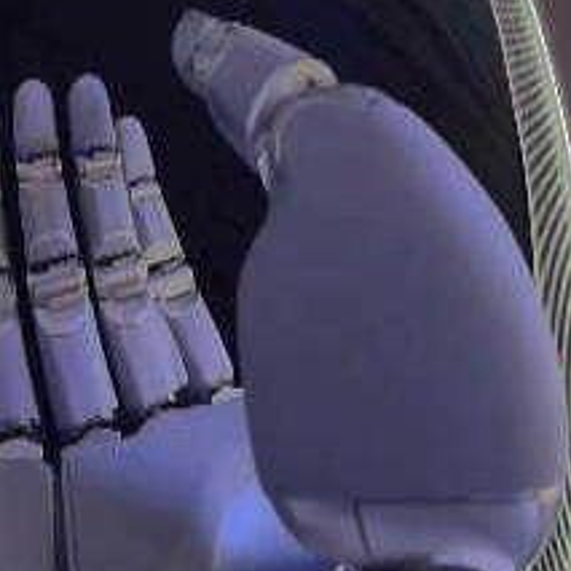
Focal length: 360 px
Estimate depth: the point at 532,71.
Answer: 1203 mm
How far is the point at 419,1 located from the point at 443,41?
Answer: 126 mm
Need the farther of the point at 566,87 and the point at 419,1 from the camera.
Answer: the point at 566,87
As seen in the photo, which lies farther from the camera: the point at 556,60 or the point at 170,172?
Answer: the point at 556,60
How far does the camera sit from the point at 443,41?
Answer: 965 mm
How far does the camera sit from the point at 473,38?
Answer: 1105 mm
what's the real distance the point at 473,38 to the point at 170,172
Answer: 1213 mm
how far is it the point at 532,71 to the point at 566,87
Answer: 161 mm
